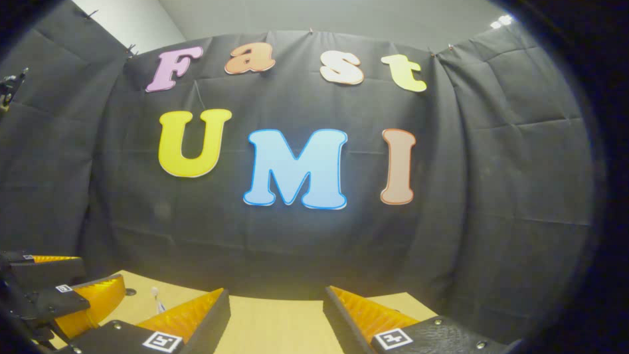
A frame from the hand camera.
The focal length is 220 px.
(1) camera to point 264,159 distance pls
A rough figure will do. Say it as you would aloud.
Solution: seventy-three centimetres
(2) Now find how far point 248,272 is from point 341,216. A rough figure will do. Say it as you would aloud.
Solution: forty centimetres
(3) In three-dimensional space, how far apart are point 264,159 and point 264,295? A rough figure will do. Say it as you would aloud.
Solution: fifty-seven centimetres
